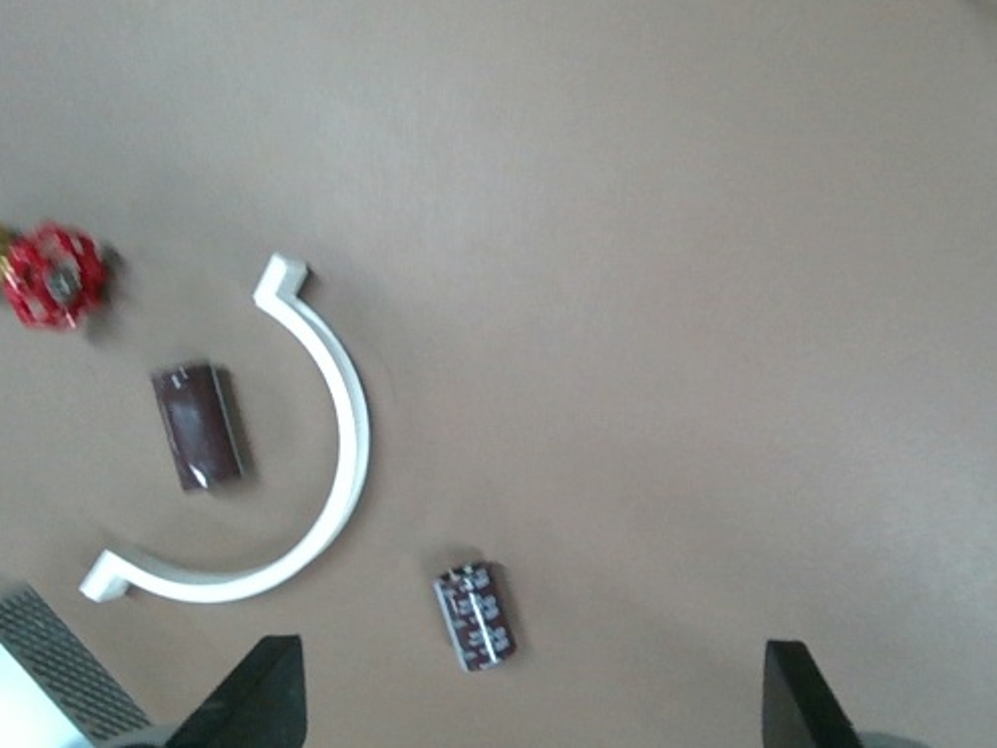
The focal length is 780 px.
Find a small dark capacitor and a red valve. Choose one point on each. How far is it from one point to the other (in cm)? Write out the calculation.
Small dark capacitor: at (476, 615), depth ≈ 37.8 cm
Red valve: at (53, 273), depth ≈ 36.7 cm
Gap across the image ≈ 25.9 cm
Depth gap = 37.8 - 36.7 = 1.1 cm
Distance = √(gap across the image² + depth gap²) = √(25.9² + 1.1²) = 25.9 cm
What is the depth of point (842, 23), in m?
0.38
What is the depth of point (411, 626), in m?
0.41
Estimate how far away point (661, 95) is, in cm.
38.7
